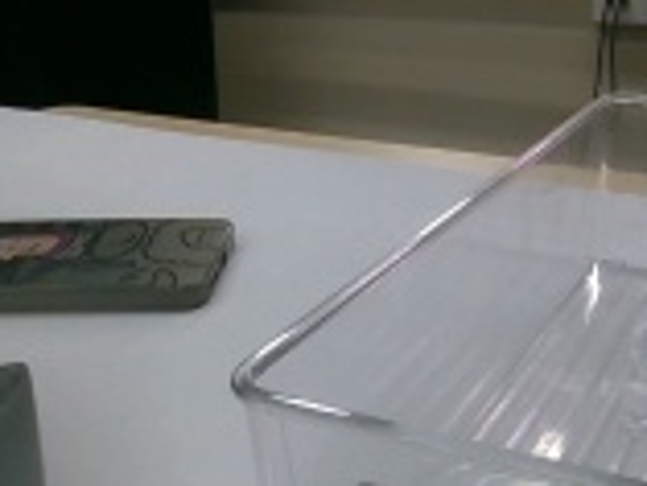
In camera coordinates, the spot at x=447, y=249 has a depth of 23.3 cm.
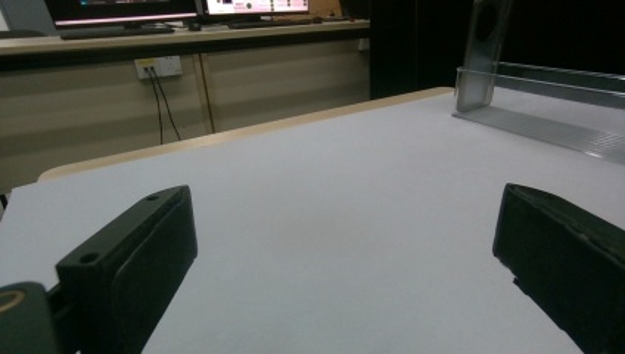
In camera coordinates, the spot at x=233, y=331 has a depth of 18.4 cm.
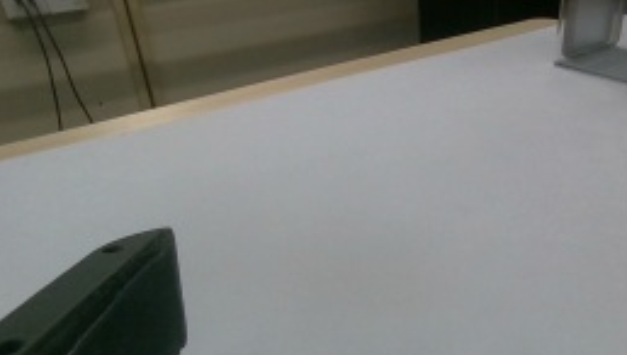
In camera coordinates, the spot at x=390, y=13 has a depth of 186.6 cm.
